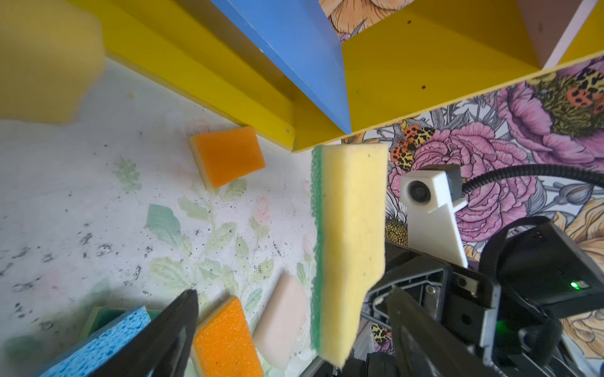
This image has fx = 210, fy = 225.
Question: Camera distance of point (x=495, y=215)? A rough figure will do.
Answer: 60 centimetres

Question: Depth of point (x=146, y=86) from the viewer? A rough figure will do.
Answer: 25 centimetres

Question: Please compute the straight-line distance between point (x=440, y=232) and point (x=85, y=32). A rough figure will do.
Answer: 28 centimetres

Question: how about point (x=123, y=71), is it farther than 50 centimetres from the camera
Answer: no

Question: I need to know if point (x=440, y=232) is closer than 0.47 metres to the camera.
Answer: yes

